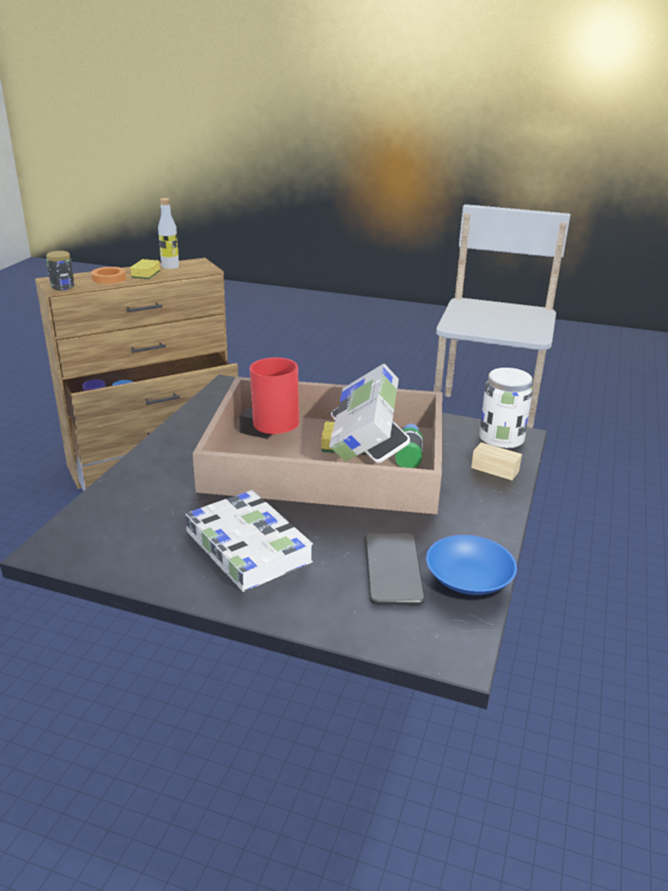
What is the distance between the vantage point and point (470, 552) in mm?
1148

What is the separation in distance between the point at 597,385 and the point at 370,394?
267.1cm

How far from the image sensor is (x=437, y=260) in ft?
14.755

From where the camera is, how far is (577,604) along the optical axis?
2324mm

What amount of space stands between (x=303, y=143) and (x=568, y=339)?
1849 mm

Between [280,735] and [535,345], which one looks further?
[535,345]

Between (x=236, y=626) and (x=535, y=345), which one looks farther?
(x=535, y=345)

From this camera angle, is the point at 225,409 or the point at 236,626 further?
the point at 225,409

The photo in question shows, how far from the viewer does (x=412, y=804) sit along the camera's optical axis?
172.8 centimetres

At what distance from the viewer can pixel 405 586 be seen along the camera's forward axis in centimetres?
108.0

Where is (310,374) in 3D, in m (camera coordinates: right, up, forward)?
(-0.111, 0.340, 3.716)

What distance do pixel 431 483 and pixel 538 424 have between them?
2229mm

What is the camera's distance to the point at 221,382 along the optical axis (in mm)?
1664

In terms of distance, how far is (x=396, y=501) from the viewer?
1249 mm

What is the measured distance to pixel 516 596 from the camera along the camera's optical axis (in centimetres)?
234.8

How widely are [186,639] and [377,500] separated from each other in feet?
3.664

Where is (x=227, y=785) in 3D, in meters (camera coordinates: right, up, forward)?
(-0.242, -0.771, 1.759)
